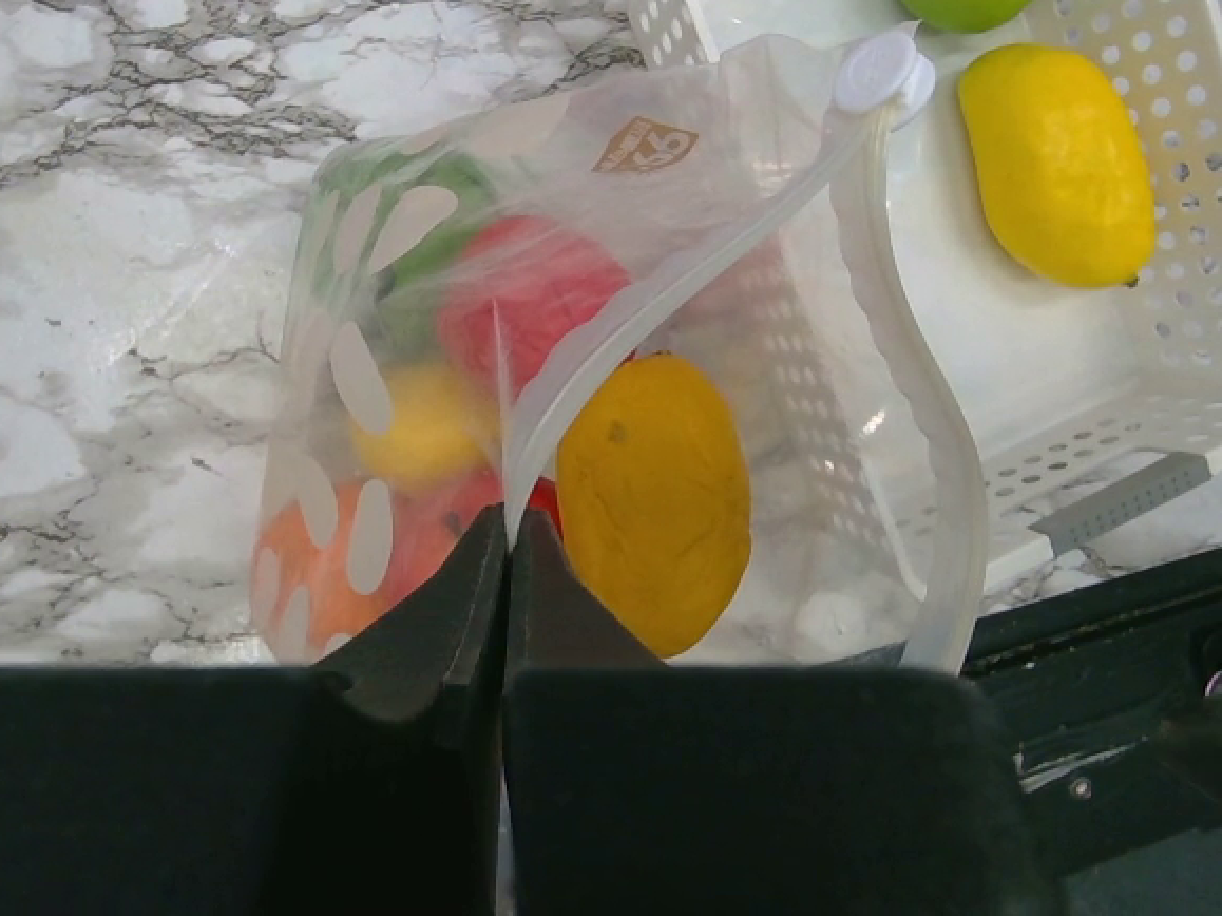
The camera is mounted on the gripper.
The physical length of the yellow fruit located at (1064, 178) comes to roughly 11.1 cm.
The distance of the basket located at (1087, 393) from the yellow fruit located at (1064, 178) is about 12.3 cm.
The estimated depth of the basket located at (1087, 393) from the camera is 42.1 cm.
